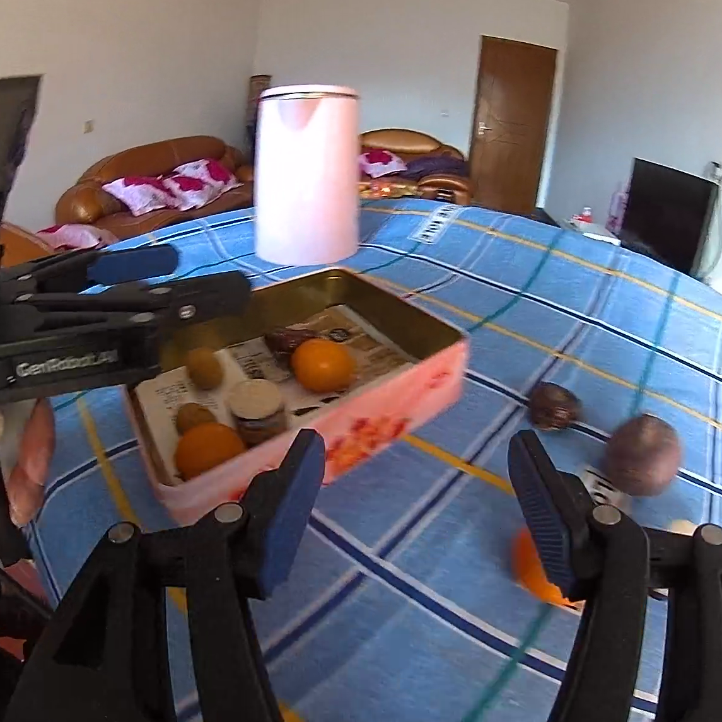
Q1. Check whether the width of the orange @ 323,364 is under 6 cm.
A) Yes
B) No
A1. A)

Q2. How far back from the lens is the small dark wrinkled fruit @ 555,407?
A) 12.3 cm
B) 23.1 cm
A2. B)

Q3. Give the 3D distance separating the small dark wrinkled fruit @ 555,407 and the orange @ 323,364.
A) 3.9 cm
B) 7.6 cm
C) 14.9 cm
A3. C)

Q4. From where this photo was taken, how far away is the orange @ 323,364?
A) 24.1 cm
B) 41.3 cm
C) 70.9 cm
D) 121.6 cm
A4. A)

